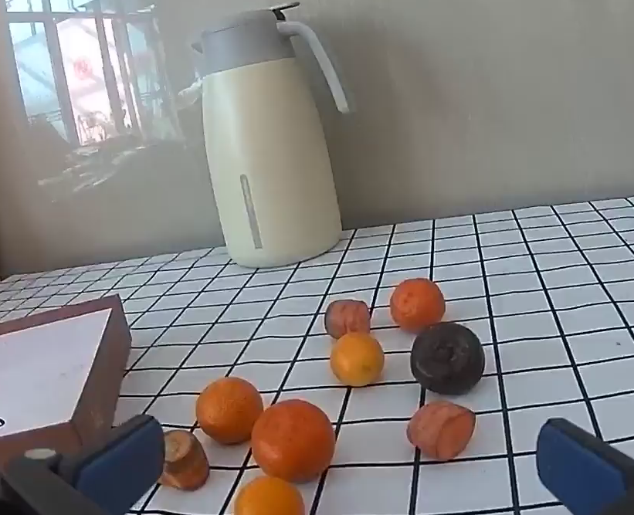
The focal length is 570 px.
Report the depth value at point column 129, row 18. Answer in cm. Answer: Around 70.9 cm.
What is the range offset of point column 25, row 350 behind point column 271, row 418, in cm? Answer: About 19.5 cm further away.
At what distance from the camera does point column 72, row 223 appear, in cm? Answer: Point column 72, row 223 sits about 82.6 cm away.
